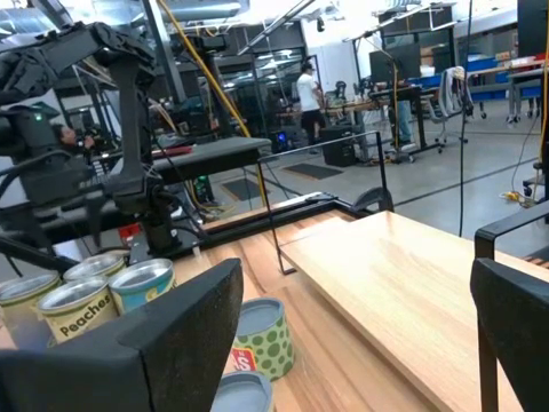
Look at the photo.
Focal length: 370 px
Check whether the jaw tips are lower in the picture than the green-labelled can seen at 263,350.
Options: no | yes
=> no
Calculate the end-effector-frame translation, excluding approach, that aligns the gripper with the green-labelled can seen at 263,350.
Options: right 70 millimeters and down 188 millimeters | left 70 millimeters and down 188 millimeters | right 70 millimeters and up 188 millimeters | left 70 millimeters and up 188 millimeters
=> left 70 millimeters and down 188 millimeters
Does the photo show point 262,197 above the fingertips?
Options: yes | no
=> yes
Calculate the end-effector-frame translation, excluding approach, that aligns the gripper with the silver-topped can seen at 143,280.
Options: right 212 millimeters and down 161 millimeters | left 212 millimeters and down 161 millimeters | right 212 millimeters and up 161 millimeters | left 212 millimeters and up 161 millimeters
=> left 212 millimeters and down 161 millimeters
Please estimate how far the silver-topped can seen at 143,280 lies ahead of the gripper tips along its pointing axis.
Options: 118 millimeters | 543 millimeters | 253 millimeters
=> 253 millimeters
